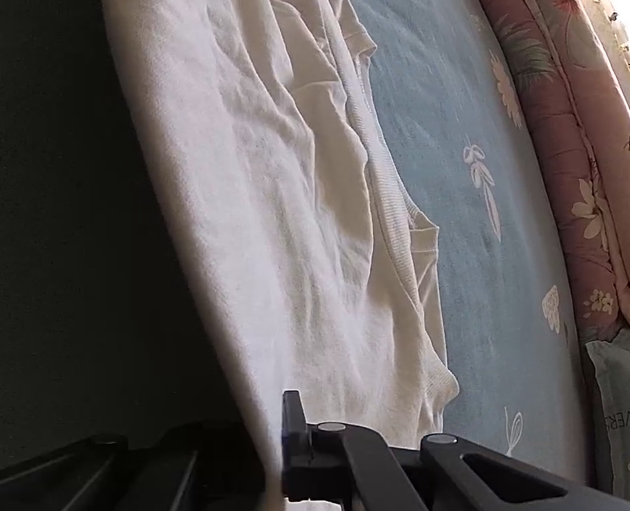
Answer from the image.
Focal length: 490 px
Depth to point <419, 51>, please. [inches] That's 19.2 in.
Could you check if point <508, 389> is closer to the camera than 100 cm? Yes
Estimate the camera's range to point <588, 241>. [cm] The depth is 84.2 cm.
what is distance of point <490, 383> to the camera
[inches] The camera is 16.5 in from point <490, 383>.
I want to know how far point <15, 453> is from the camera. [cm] The depth is 11.8 cm.
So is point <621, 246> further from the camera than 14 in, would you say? Yes
